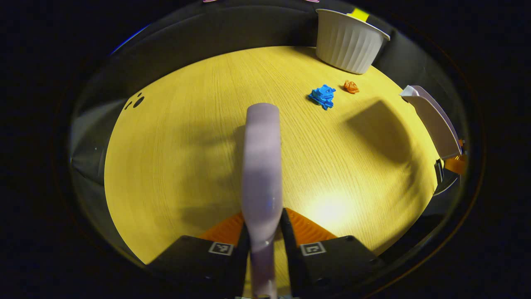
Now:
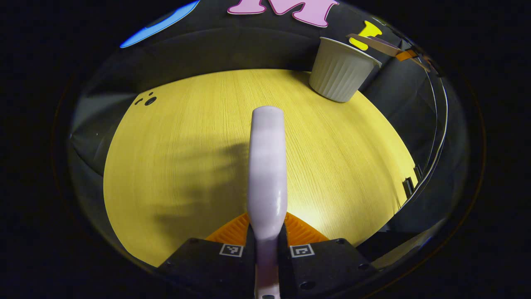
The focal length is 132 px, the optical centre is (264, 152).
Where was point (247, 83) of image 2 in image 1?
[244, 64]
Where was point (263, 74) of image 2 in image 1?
[261, 52]
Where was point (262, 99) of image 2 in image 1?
[263, 78]
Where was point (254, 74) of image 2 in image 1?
[251, 54]
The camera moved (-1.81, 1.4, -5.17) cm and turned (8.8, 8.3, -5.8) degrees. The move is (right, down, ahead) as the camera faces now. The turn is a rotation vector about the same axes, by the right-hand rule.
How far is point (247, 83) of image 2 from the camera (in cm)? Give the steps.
Same point in image 1: (244, 64)
Lens distortion: too large to triangulate
Depth by eye ≈ 35.6 cm
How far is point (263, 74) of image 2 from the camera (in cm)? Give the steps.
Same point in image 1: (261, 52)
Lens distortion: too large to triangulate
Depth by eye ≈ 40.7 cm
